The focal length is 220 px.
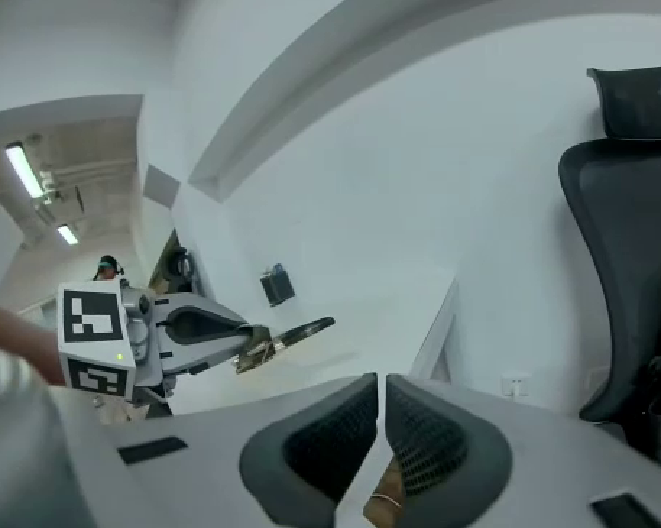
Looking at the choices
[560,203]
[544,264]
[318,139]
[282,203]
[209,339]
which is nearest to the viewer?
[209,339]

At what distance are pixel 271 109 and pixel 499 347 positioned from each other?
1203mm

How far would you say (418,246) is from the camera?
0.600 m

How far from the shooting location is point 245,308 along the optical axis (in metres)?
1.284

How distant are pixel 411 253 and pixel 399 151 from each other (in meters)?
0.304

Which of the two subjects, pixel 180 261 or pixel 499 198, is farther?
pixel 180 261

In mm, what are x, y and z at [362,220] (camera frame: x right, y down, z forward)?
(101, -142, 696)

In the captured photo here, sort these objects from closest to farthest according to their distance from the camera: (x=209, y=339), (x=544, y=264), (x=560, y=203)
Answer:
(x=209, y=339) → (x=560, y=203) → (x=544, y=264)

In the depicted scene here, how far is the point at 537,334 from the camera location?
43.1 centimetres

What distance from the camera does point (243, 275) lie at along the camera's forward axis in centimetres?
130.4

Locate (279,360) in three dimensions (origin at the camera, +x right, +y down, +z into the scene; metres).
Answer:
(-0.114, 0.206, 0.454)

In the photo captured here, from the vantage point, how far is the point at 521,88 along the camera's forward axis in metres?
0.306

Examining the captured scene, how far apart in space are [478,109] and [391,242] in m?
0.445

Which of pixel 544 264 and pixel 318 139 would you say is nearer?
pixel 544 264

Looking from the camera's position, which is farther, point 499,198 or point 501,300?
point 501,300

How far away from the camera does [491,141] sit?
0.396m

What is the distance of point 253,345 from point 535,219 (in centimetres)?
63.0

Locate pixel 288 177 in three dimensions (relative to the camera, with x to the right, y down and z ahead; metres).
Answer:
(-0.174, -0.343, 0.850)

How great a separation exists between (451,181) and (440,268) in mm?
248

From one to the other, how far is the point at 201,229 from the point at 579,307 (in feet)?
5.408

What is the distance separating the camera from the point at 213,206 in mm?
1245

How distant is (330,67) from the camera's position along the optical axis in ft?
1.962

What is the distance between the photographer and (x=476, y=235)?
0.486 meters
